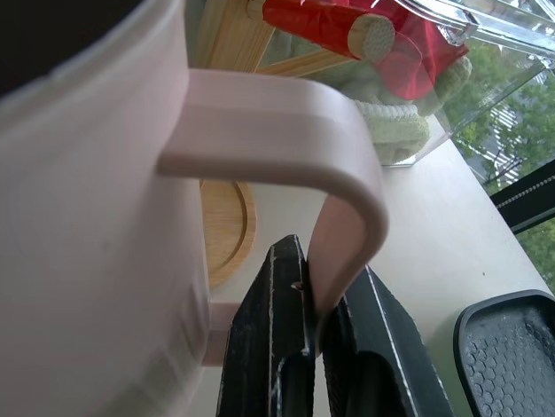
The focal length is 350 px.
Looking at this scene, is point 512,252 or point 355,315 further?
point 512,252

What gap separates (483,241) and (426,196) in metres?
0.081

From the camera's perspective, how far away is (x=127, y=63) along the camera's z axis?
46 mm

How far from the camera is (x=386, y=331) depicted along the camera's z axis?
60 mm

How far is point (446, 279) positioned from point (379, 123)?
0.167 meters

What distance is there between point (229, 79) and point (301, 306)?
4.3 cm

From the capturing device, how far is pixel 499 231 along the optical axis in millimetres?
416

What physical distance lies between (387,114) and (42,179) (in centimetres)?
27.5

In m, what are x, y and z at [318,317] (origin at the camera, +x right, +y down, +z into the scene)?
(0.008, 0.021, 0.068)

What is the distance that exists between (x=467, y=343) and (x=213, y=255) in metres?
0.199

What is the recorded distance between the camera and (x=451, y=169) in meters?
0.444

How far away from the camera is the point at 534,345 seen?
0.280 meters

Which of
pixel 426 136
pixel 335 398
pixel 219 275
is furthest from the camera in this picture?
pixel 426 136

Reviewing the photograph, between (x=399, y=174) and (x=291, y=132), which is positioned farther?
(x=399, y=174)

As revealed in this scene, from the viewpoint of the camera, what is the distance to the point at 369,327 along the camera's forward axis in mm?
60

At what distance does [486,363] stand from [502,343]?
2.7 centimetres

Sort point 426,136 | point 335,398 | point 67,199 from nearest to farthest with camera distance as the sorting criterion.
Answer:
1. point 67,199
2. point 335,398
3. point 426,136

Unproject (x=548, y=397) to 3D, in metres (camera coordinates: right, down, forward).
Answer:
(0.200, 0.139, 0.259)

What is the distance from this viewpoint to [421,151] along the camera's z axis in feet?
1.139

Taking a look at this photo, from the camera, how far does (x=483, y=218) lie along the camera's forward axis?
1.366ft

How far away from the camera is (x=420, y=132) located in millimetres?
313

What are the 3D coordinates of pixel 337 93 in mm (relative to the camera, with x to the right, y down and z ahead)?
(11, -21, 64)
